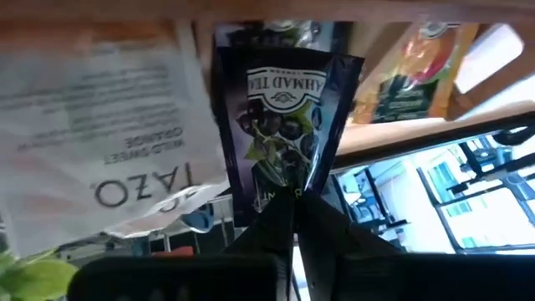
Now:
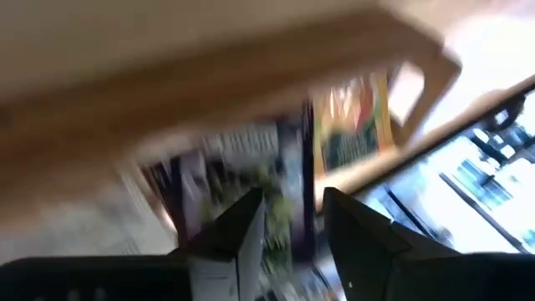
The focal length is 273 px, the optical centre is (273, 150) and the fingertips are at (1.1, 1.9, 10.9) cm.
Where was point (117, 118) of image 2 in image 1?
out of view
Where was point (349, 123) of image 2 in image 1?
[419, 69]
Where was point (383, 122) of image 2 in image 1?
[447, 84]
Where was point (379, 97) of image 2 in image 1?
[459, 49]
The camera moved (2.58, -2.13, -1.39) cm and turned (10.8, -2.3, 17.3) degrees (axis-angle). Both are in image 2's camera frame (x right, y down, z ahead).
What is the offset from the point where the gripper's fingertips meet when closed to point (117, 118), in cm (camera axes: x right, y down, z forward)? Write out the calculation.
Match in image 1: out of view, so can't triangulate
Depth ≈ 10.0 cm
Right of the camera = (x - centre x) · depth / focal length = (117 - 273) · 10.0 / 273 = -5.7 cm
Down from the camera = (y - centre y) · depth / focal length = (118 - 150) · 10.0 / 273 = -1.2 cm
From the fingertips = (right, down, depth) - fingertips = (-5.7, -1.2, 10.0) - (1.1, 1.9, 10.9) = (-6.8, -3.1, -0.9) cm
Between the fingers? no
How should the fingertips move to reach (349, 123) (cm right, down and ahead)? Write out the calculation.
Match in image 1: (419, 69)
Lens distortion: small
Without the rotation = (419, 69) rotated by (-10.8, 2.3, -17.3) degrees = (403, 81)
Disparity in x = 403 - 349 = 54 px
Pixels from centre = 403 - 273 = 130 px
Depth = (focal length · move right - pixels from centre · move ahead) / disparity = (273 · 2.58 - 130 · (-1.39)) / 54 = (704.34 - (-180.7)) / 54 = 885.04 / 54 = 16.4 cm
Right of the camera = (x - centre x) · depth / focal length = (349 - 273) · 16.4 / 273 = 4.6 cm
Down from the camera = (y - centre y) · depth / focal length = (123 - 150) · 16.4 / 273 = -1.6 cm
From the fingertips = (right, down, depth) - fingertips = (4.6, -1.6, 16.4) - (1.1, 1.9, 10.9) = (3.5, -3.5, 5.5) cm
Between the fingers? no
